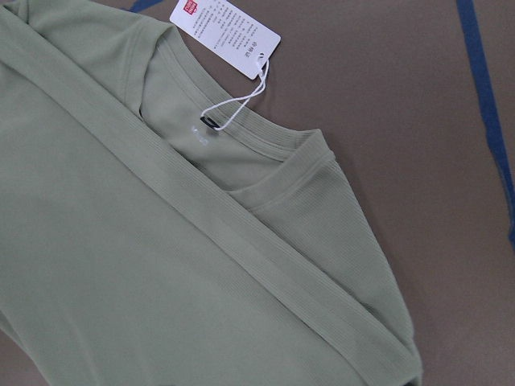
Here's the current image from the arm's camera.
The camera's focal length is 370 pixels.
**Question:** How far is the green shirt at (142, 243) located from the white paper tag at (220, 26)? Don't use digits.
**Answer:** two hundred one millimetres

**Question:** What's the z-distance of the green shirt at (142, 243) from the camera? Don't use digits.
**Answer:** three hundred forty-one millimetres

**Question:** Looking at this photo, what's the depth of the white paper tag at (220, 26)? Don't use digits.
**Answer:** three hundred nine millimetres

